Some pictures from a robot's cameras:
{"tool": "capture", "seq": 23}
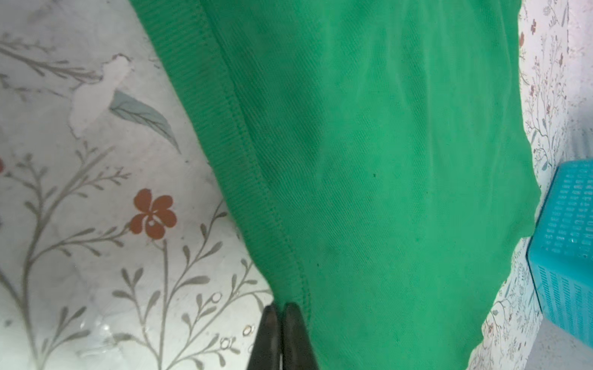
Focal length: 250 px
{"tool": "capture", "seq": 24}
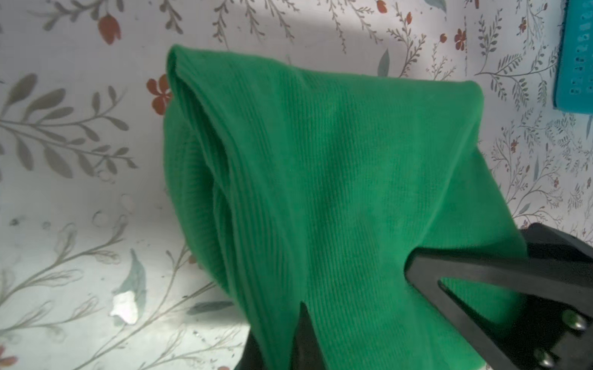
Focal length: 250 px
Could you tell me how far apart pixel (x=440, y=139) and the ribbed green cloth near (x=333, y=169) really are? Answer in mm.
The real-world distance between pixel (x=440, y=139) and the ribbed green cloth near (x=333, y=169) is approximately 64mm.
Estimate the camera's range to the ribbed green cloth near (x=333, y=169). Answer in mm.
The camera sees the ribbed green cloth near (x=333, y=169) at a depth of 106mm.
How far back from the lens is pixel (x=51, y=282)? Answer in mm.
Pixel (x=51, y=282) appears at a camera distance of 104mm.
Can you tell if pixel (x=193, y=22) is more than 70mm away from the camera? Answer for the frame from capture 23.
Yes.
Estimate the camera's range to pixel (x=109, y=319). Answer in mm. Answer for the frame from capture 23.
The camera sees pixel (x=109, y=319) at a depth of 99mm.
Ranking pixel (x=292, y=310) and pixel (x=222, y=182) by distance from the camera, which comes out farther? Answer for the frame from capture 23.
Between pixel (x=292, y=310) and pixel (x=222, y=182), the greater distance from the camera belongs to pixel (x=222, y=182).
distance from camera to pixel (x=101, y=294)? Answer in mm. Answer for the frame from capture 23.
Pixel (x=101, y=294) has a depth from the camera of 96mm.
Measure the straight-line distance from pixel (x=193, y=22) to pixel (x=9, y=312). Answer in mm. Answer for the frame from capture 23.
Straight-line distance, pixel (x=193, y=22) to pixel (x=9, y=312): 116mm.
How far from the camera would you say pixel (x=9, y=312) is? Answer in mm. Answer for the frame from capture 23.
The estimated depth of pixel (x=9, y=312) from the camera is 81mm.
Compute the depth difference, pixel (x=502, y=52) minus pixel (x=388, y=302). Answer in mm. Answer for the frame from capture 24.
From the camera, pixel (x=502, y=52) is more distant than pixel (x=388, y=302) by 128mm.
